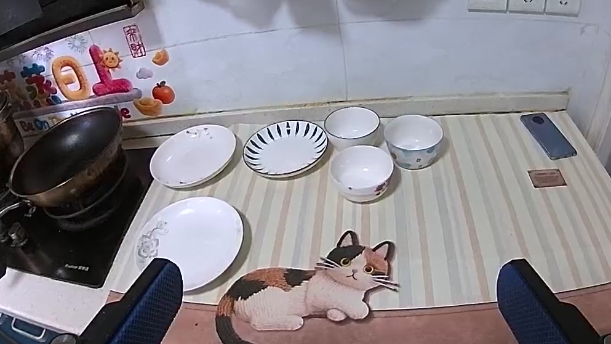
**Question:** If you cut the picture in two and binned the half without the inner white bowl at pixel (411, 132), which half, left or right, did you bin?
a) left b) right
**Answer:** a

**Question:** Reading the picture as a north-up map, is the blue phone further north than the small brown card at pixel (549, 177)?
a) no b) yes
**Answer:** b

**Question:** As a diptych made by cutting this image in two, which panel shows the blue phone, left or right?
a) left b) right
**Answer:** b

